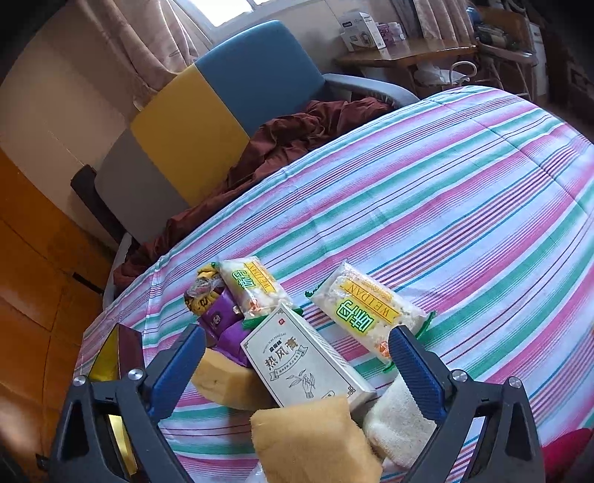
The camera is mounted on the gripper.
Between the white carton @ 304,364 and the spot at pixel 362,239, the distance is 14.6 cm.
By my estimate, the purple packet @ 223,323 is 22.2 cm from the camera.
In this photo, of the white carton @ 304,364 and the spot at pixel 398,154, the one closer to the camera is the white carton @ 304,364.
Of the spot at pixel 362,239 and the spot at pixel 170,149, the lower depth value goes to the spot at pixel 362,239.
